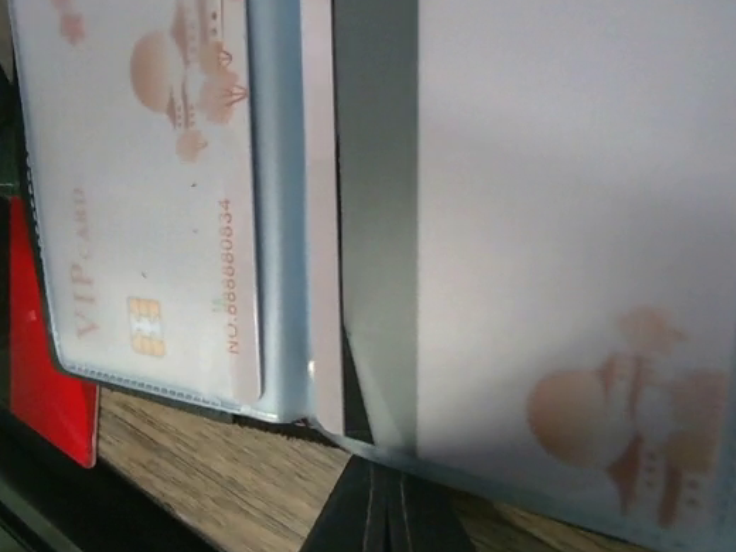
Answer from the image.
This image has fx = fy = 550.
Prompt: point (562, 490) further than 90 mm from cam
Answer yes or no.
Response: No

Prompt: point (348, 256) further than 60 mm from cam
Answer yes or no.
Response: Yes

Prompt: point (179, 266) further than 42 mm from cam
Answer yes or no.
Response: Yes

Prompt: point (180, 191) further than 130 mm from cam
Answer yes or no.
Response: No

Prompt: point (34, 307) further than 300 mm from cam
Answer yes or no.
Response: No

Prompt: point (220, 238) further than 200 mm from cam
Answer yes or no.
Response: No

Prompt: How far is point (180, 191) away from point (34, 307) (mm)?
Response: About 76 mm

